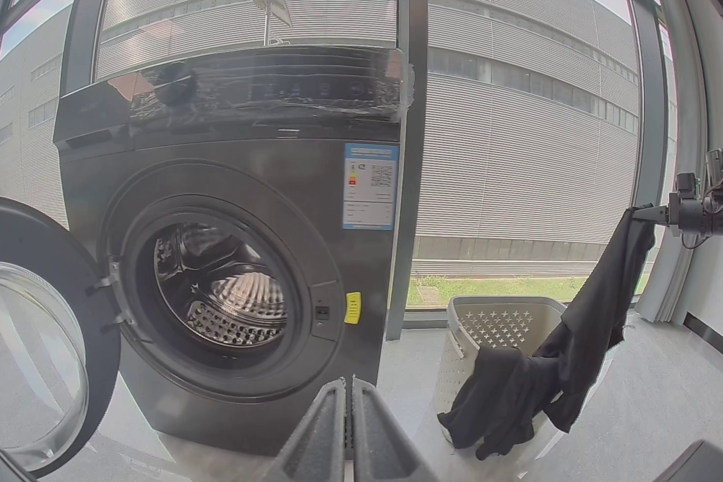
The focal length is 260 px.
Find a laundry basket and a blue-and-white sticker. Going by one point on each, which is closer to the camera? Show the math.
Laundry basket: pixel (479, 322), depth ≈ 67.8 cm
Blue-and-white sticker: pixel (370, 166), depth ≈ 30.8 cm
Depths: 30.8 < 67.8
Closer to the camera: blue-and-white sticker
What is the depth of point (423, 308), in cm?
108.2
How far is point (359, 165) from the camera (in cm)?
30.7
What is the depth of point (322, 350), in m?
0.404
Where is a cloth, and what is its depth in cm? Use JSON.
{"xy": [509, 387], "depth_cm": 40.7}
